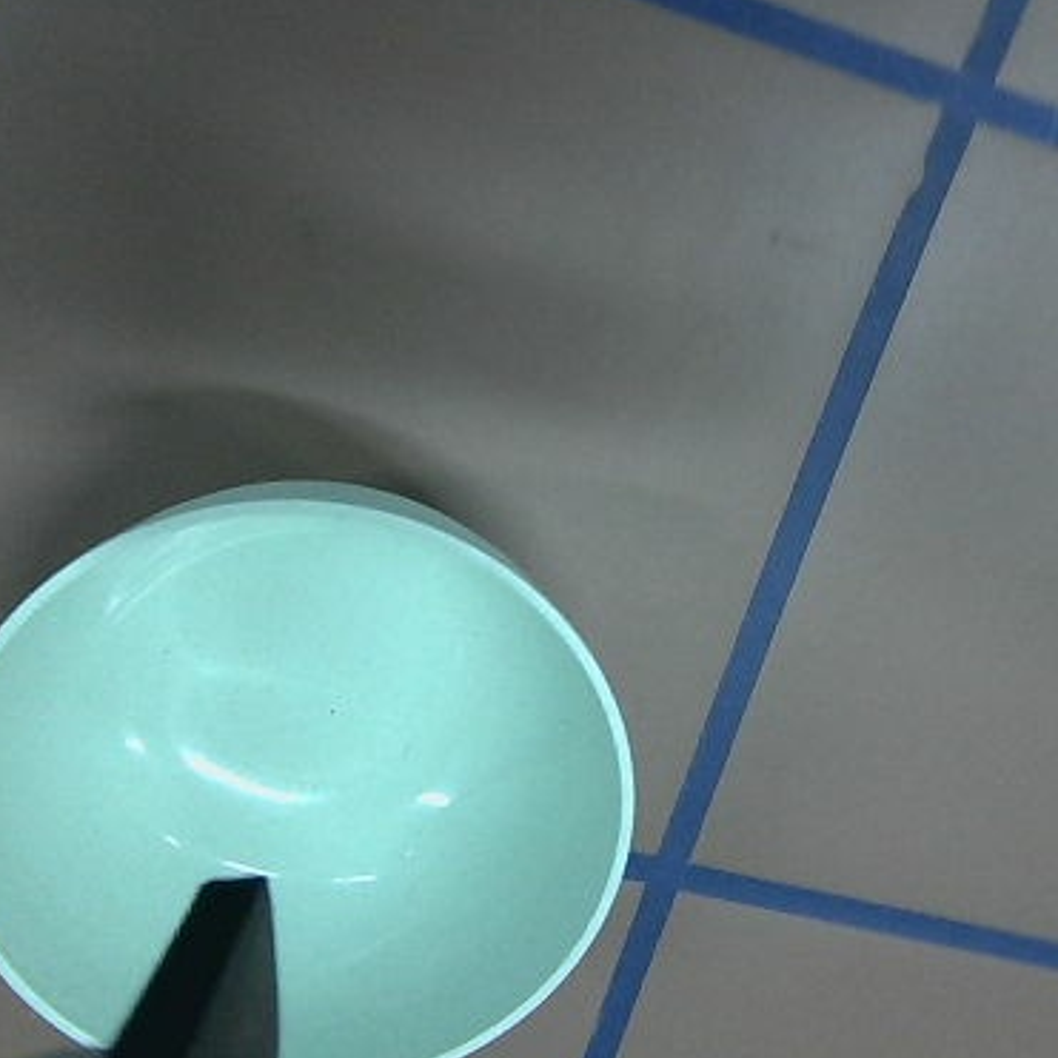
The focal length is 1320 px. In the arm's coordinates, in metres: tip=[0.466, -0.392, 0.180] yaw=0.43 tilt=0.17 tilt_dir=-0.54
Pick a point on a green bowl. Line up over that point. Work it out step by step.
Green bowl: pixel (303, 688)
Going straight down, the gripper lands at: (549, 471)
Error right in the picture ≈ -0.064 m
Error up in the picture ≈ -0.052 m
Picture right, in the arm's axes = (cos(yaw), sin(yaw)) = (cos(0.43), sin(0.43)) = (0.909, 0.417)
Picture up, in the arm's axes = (-sin(yaw), cos(yaw)) = (-0.417, 0.909)
Move = error right × picture right + error up × picture up = -0.064 × (0.909, 0.417) + (-0.052) × (-0.417, 0.909) = (-0.036, -0.074) m
New position = tip + move = (0.466, -0.392) + (-0.036, -0.074) = (0.430, -0.466) m
Distance to move = √((-0.036)² + (-0.074)²) = 0.082 m
Already lined up (within 0.02 m)? 0.082 ≥ 0.02, so no
